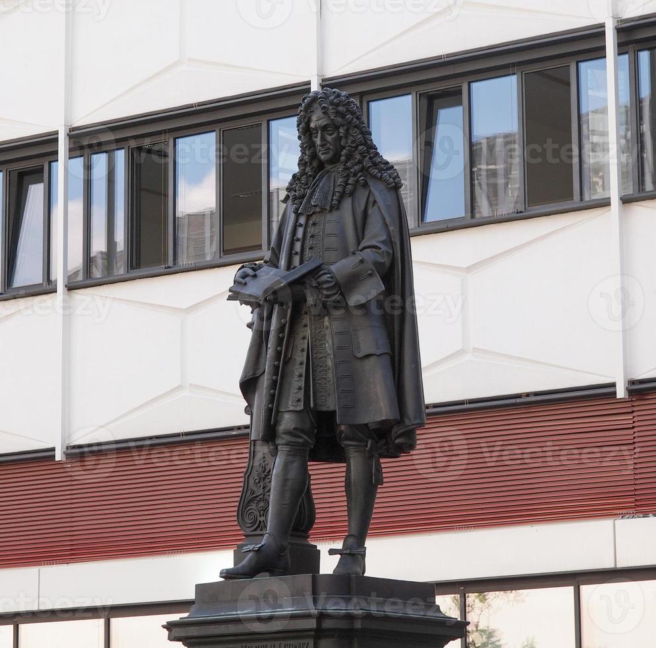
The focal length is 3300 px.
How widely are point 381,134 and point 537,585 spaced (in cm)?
627

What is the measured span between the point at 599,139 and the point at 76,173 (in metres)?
8.66

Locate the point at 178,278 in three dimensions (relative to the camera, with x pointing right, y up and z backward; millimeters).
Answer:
(-1683, 509, -37094)

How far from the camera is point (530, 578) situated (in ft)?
104

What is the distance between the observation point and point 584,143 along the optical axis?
33156 millimetres

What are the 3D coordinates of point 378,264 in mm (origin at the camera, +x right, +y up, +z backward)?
(266, 311, -17328)

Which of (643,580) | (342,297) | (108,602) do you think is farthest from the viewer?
(108,602)

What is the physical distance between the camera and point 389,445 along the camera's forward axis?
1750cm

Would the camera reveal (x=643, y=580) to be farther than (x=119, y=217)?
No

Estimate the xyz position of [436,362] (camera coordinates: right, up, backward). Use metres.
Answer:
(1.10, -0.39, -33.53)

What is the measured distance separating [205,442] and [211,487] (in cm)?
56

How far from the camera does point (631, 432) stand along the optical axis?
31156 millimetres

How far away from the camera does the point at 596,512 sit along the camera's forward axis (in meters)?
31.2

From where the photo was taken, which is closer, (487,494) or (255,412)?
(255,412)

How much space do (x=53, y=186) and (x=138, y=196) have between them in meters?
1.51

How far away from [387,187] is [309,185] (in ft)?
1.66

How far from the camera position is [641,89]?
32812mm

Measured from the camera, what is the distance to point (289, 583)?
16.0m

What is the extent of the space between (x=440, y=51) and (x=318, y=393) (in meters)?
17.8

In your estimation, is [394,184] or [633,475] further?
[633,475]

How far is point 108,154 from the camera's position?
3916 centimetres

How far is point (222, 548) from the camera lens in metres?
35.2

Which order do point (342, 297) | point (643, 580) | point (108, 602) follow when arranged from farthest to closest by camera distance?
point (108, 602) > point (643, 580) > point (342, 297)
